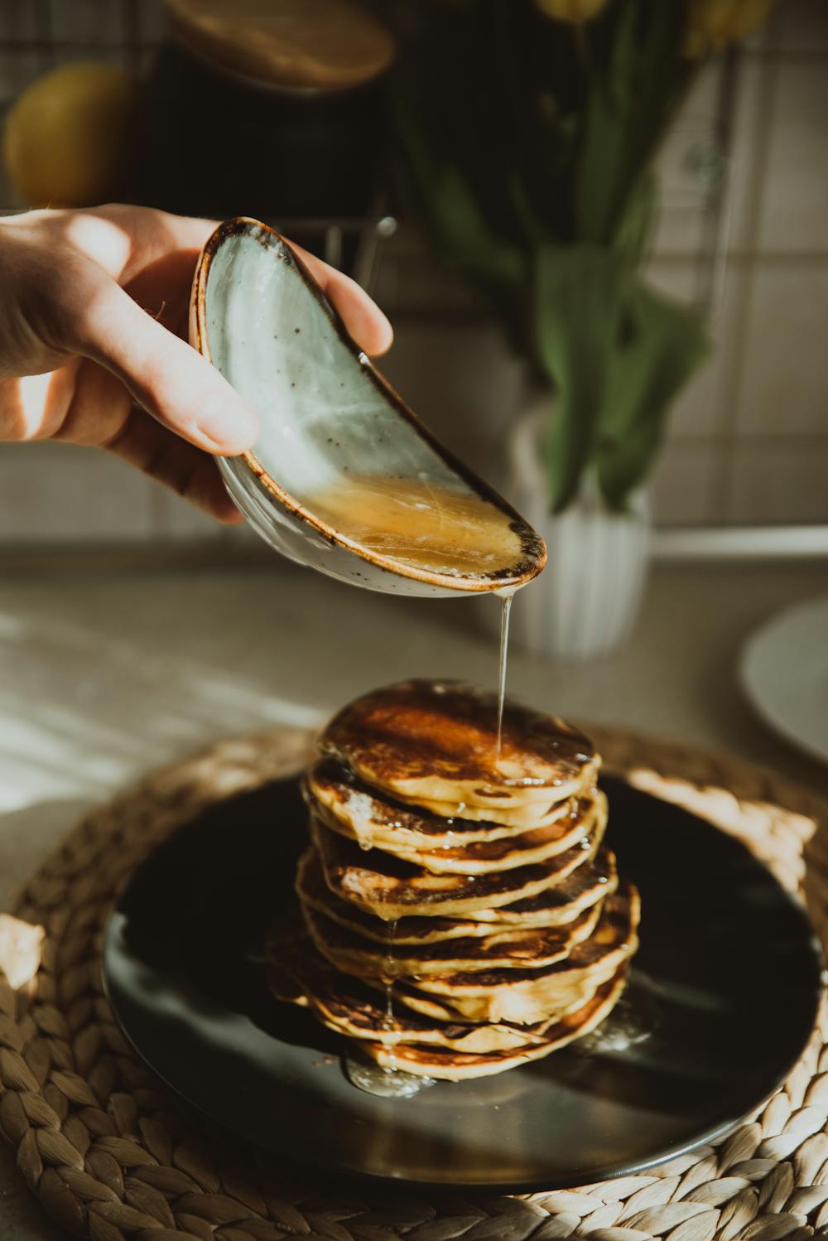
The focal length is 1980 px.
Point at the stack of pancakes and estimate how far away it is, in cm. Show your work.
Pixel: (456, 886)
Edge pixels: (430, 682), (475, 1076)
Size in the image = sqrt((475 - 430)**2 + (1076 - 682)**2) = 397 px
Real size ~ 12.5 cm
Distance = focal length * real size / size in the image = 1980 * 12.5 / 397 = 62.3 cm
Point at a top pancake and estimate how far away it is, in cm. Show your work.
Pixel: (459, 747)
Edge pixels: (327, 727), (595, 770)
Size in the image = sqrt((595 - 327)**2 + (770 - 727)**2) = 271 px
Real size ~ 8.7 cm
Distance = focal length * real size / size in the image = 1980 * 8.7 / 271 = 63.6 cm
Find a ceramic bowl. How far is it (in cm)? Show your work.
Pixel: (320, 416)
Edge pixels: (204, 248), (443, 595)
Size in the image = sqrt((443 - 204)**2 + (595 - 248)**2) = 421 px
Real size ~ 13.7 cm
Distance = focal length * real size / size in the image = 1980 * 13.7 / 421 = 64.4 cm
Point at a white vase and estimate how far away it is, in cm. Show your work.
Pixel: (576, 557)
Edge pixels: (539, 398), (596, 654)
Size in the image = sqrt((596 - 539)**2 + (654 - 398)**2) = 262 px
Real size ~ 12.6 cm
Distance = focal length * real size / size in the image = 1980 * 12.6 / 262 = 95.2 cm
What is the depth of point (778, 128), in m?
0.998
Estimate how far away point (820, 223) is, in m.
1.022
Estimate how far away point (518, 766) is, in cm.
62.3
